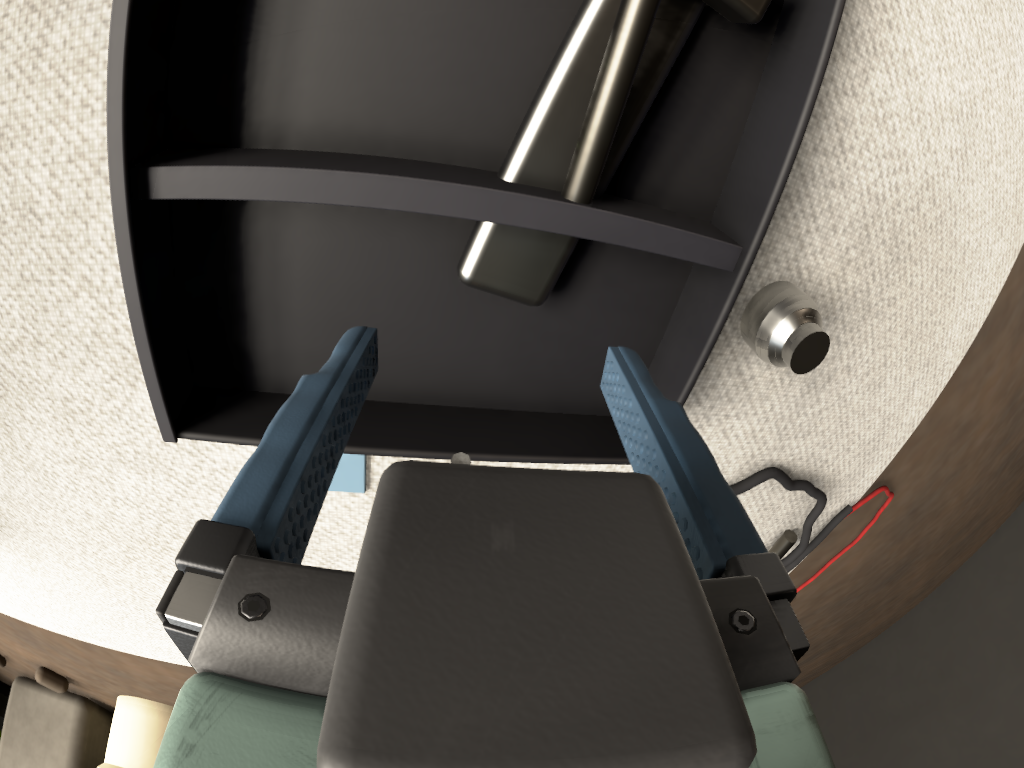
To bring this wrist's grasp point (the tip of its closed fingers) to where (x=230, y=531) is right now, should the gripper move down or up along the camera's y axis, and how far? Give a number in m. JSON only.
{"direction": "down", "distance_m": 0.035}

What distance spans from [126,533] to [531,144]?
477 mm

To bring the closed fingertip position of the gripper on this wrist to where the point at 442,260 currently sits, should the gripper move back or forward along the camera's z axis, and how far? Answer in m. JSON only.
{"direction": "forward", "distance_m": 0.067}

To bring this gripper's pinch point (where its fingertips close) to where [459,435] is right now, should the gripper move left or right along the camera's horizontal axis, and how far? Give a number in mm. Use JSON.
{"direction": "left", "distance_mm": 24}

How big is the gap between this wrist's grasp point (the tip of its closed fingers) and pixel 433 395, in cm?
12.8

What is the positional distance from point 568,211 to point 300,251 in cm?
13.2

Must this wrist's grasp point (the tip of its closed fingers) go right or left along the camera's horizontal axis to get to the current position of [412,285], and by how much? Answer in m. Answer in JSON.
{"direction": "left", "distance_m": 0.045}

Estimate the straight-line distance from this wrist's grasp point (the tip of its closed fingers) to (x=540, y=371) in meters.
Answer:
0.124

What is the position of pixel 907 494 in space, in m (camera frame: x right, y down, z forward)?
(0.683, 0.191, 0.614)

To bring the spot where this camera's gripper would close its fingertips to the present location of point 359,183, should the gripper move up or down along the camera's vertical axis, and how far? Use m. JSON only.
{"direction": "up", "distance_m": 0.069}

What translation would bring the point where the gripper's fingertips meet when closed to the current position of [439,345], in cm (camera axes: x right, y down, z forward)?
(-3.4, -1.2, 9.9)

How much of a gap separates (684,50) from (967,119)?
28.1 cm

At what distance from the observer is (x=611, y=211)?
0.644 ft

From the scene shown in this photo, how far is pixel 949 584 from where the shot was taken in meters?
1.525

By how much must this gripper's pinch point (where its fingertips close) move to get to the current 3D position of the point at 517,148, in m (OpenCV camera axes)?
(0.009, -0.093, 0.024)

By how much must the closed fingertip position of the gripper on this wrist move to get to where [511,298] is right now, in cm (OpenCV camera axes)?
(0.7, -3.4, 6.9)

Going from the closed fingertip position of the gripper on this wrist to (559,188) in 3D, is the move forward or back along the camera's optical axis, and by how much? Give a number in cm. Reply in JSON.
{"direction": "forward", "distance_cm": 3.5}

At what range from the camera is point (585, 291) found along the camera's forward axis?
260 millimetres

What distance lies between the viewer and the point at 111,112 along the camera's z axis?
0.388 feet

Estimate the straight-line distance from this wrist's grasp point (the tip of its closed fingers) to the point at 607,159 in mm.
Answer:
109
